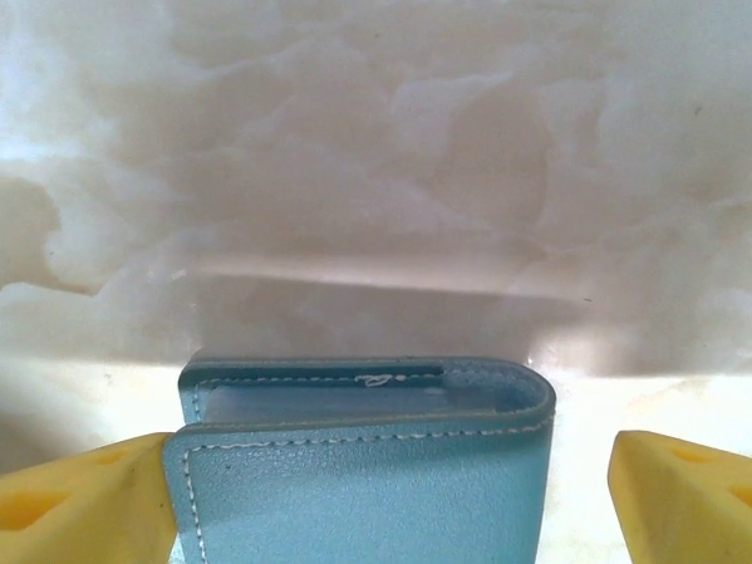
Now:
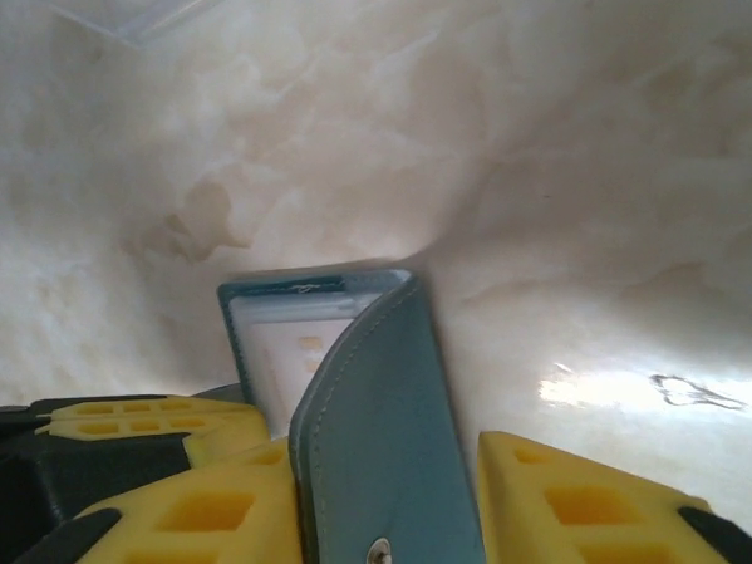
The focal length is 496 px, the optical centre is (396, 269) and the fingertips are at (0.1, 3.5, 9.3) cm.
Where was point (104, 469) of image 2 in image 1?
out of view
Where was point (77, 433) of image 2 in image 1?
out of view
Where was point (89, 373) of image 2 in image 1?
out of view
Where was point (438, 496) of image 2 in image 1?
out of view
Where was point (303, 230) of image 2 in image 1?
[214, 282]
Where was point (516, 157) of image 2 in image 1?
[566, 250]
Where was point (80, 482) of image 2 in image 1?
out of view
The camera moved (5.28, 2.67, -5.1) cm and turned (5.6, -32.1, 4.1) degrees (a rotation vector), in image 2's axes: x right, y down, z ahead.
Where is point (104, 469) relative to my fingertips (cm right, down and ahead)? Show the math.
Match in image 1: out of view, so can't triangulate
Estimated depth: about 12.2 cm
Right of the camera = (x - centre x) * depth / focal length = (104 - 396) * 12.2 / 496 = -7.2 cm
Down from the camera = (y - centre y) * depth / focal length = (469 - 269) * 12.2 / 496 = 4.9 cm
From the fingertips = (right, down, depth) - fingertips = (-7.2, 4.9, 12.2) - (0.1, 3.5, 9.3) = (-7.3, 1.4, 2.9) cm
Between the fingers? no
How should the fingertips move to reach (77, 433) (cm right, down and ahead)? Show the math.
Match in image 1: out of view, so can't triangulate
Estimated depth: about 13.2 cm
Right of the camera = (x - centre x) * depth / focal length = (77 - 396) * 13.2 / 496 = -8.5 cm
Down from the camera = (y - centre y) * depth / focal length = (433 - 269) * 13.2 / 496 = 4.4 cm
From the fingertips = (right, down, depth) - fingertips = (-8.5, 4.4, 13.2) - (0.1, 3.5, 9.3) = (-8.6, 0.9, 3.9) cm
Between the fingers? no
